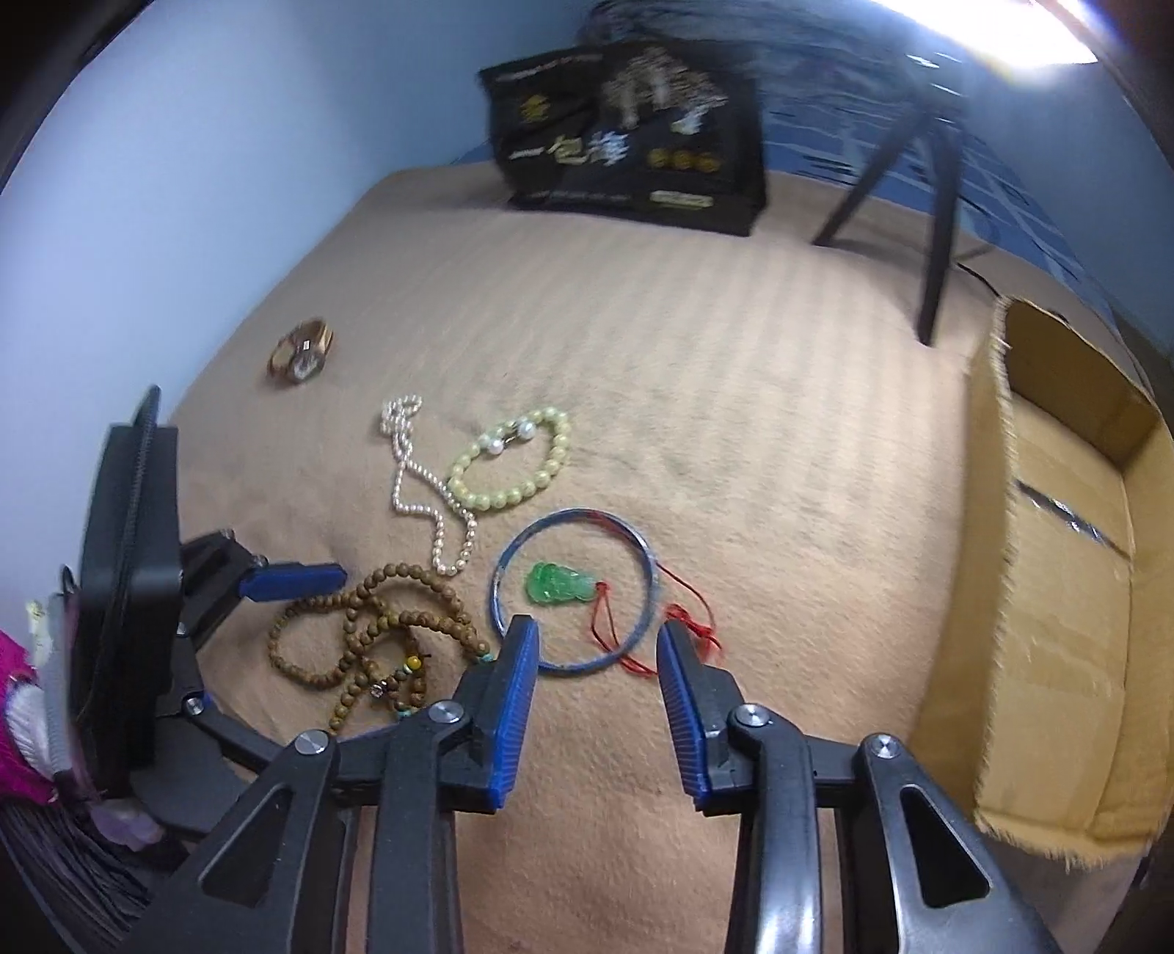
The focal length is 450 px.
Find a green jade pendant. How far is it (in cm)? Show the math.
Location: (548, 584)
Opposite edges: (526, 581), (594, 589)
Apparent span = sqrt((594 - 526)^2 + (589 - 581)^2) = 68 px
True span: about 2.9 cm
Distance = focal length * true span / apparent span = 450 * 2.9 / 68 = 19.2 cm
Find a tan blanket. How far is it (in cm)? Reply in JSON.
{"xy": [760, 409], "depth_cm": 21.1}
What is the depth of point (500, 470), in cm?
22.1
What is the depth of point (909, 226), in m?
0.279
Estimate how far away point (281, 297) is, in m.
0.388
